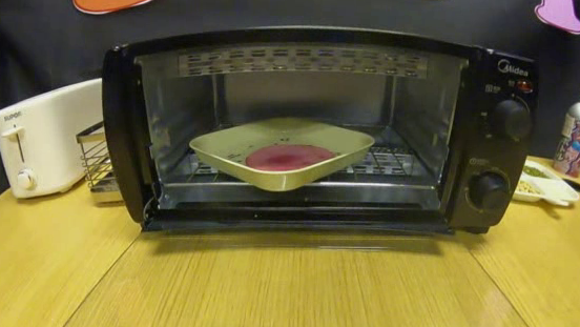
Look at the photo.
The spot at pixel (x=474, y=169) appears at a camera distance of 233 mm.
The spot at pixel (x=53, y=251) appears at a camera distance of 271 mm.
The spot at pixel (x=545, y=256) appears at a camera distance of 235 mm.
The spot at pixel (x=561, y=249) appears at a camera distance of 243 mm.
